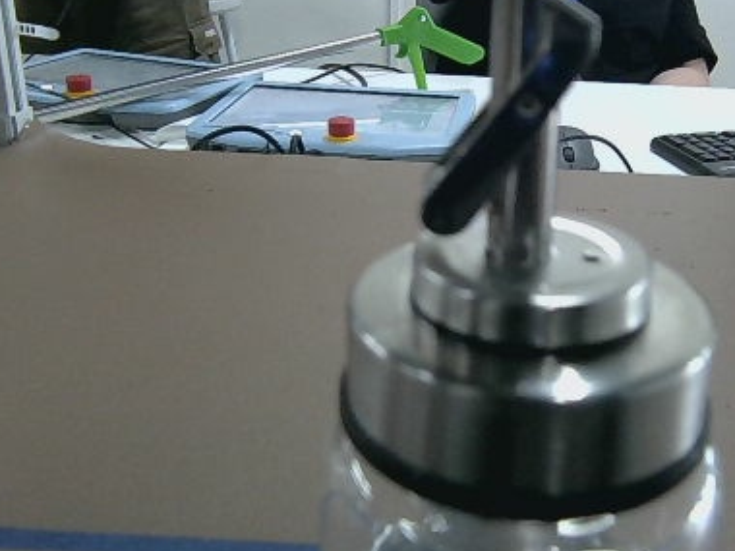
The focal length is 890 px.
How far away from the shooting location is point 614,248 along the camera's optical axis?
0.390 feet

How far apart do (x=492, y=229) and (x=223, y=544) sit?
0.23 meters

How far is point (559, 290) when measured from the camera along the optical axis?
108 mm

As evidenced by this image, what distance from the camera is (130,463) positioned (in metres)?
0.36

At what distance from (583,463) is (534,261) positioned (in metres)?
0.03

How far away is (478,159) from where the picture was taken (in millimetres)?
107

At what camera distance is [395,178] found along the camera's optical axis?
0.63 meters

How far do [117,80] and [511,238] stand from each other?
110.1cm

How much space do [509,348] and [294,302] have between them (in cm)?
36.5

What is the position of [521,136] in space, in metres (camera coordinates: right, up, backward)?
(0.018, 0.017, -0.105)

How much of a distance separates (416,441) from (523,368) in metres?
0.02

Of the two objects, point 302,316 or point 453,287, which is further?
point 302,316

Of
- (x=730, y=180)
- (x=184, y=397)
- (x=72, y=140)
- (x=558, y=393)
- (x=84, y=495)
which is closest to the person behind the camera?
(x=558, y=393)

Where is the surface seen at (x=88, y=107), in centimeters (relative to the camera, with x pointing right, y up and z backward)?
(-30.2, 18.4, -100.4)

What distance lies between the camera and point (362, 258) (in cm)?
51.6

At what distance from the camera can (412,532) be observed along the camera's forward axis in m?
0.11

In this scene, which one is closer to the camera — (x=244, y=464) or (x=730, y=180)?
(x=244, y=464)

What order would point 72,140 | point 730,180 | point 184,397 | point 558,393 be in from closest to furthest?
point 558,393, point 184,397, point 730,180, point 72,140

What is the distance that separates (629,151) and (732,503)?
729 millimetres

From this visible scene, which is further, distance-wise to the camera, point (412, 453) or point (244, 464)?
point (244, 464)

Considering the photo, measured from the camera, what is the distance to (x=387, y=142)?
3.042 ft

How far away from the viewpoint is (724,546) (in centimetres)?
30.7

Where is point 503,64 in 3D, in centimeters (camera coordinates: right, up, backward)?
(1.6, 2.6, -10.6)
